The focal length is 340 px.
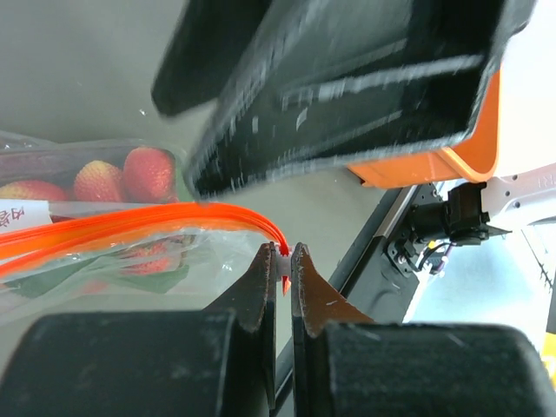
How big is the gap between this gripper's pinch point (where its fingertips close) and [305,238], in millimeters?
299

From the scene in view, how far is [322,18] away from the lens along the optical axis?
0.233 feet

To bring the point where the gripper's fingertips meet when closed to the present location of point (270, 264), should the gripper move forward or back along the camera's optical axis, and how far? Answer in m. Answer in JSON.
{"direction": "back", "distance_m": 0.033}

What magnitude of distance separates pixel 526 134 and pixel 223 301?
2.854 ft

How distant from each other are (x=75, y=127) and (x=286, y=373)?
34.8 cm

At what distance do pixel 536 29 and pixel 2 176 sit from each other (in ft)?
2.69

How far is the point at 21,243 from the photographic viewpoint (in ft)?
0.38

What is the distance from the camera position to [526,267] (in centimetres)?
86.2

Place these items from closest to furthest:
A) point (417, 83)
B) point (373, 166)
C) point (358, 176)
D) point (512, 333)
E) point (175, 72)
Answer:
point (512, 333)
point (417, 83)
point (175, 72)
point (373, 166)
point (358, 176)

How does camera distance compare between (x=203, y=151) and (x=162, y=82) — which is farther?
(x=162, y=82)

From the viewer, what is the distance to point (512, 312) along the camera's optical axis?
77.5 cm

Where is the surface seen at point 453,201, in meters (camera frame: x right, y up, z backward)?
(0.254, 0.012, -0.503)

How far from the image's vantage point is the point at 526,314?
0.82 meters

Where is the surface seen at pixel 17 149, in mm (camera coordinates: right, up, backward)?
(-218, 49, -276)

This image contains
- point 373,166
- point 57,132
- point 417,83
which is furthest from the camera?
point 373,166

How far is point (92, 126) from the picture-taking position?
1.028 feet

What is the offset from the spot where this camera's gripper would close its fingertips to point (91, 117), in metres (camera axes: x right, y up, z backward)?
(-0.179, 0.105, -0.165)

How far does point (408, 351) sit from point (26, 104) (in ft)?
1.17

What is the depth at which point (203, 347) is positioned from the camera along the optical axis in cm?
3.2

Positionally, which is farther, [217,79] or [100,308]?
[100,308]

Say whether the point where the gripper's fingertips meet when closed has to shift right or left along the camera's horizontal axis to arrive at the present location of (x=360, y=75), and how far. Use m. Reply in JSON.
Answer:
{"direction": "right", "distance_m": 0.018}

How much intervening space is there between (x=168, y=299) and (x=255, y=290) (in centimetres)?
27.4

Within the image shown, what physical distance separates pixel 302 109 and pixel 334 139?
15 millimetres

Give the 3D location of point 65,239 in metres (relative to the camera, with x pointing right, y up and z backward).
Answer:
(-0.078, -0.011, -0.121)

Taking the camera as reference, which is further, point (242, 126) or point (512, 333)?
point (242, 126)

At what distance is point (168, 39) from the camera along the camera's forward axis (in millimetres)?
372

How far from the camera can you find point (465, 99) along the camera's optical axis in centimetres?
8.7
